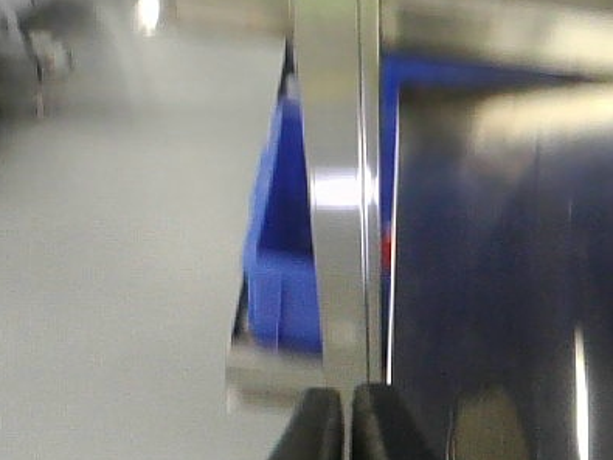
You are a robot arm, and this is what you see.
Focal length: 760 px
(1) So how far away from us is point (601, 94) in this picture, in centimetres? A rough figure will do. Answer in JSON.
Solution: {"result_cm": 56}
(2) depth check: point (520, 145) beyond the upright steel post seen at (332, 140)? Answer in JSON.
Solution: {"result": false}
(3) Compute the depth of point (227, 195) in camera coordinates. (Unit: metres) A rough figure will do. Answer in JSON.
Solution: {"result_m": 1.75}
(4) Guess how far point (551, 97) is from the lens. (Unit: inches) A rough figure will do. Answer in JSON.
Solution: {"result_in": 22}
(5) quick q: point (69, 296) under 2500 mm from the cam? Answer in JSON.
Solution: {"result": true}
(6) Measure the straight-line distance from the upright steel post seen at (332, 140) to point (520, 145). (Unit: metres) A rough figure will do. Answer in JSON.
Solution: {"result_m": 0.17}
